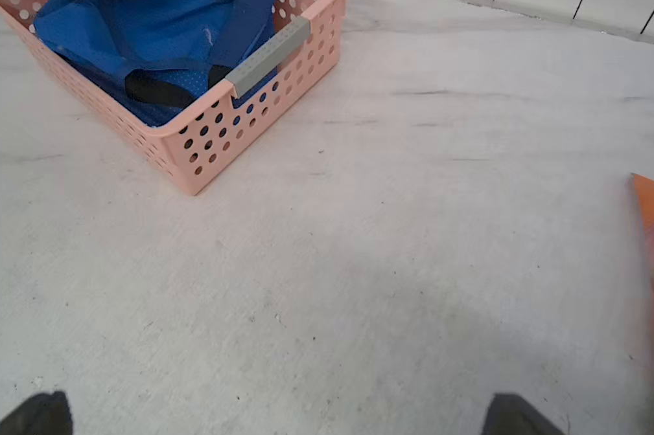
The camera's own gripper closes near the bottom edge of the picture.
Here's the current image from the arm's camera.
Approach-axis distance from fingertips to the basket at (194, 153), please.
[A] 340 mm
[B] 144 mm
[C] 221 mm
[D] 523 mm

[C] 221 mm

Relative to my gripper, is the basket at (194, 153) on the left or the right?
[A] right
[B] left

[B] left

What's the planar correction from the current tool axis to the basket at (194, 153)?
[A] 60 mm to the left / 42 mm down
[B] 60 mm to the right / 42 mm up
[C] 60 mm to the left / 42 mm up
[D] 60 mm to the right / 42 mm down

[A] 60 mm to the left / 42 mm down

